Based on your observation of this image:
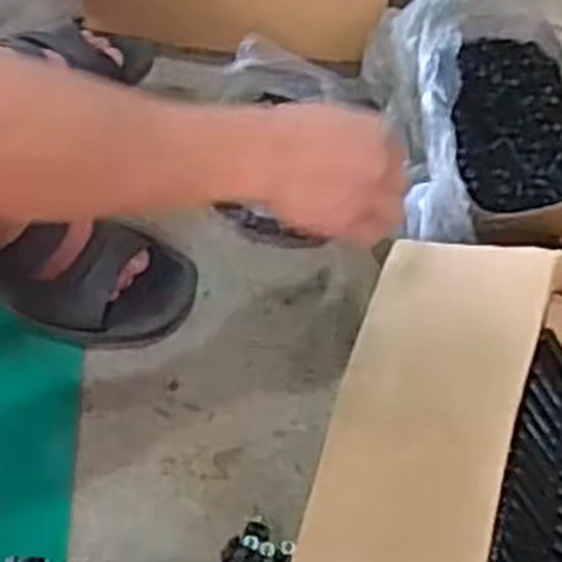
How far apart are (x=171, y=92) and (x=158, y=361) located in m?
0.30

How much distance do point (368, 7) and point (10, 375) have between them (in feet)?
1.57

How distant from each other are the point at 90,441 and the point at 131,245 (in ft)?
0.55

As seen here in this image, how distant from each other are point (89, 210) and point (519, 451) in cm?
37.6

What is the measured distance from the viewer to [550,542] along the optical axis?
705 mm

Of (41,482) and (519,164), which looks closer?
(41,482)

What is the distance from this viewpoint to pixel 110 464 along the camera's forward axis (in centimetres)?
81.0

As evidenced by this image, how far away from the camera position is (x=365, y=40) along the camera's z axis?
945 mm

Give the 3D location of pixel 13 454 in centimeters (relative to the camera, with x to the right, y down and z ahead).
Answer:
(-22.1, 14.2, 80.3)

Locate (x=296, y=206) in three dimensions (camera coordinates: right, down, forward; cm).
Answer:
(1.0, -5.1, 66.2)

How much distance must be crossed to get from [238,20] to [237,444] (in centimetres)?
41.5

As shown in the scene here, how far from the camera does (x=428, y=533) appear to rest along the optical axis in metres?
0.69

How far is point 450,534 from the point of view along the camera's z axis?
26.82 inches

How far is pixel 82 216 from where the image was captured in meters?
0.53

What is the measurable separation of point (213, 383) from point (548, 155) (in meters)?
0.36

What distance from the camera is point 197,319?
0.87 m

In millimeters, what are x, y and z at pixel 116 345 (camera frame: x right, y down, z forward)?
(-144, 56, 850)

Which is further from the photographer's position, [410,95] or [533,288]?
[410,95]

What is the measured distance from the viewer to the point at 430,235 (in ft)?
2.72

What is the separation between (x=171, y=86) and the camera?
3.257 feet
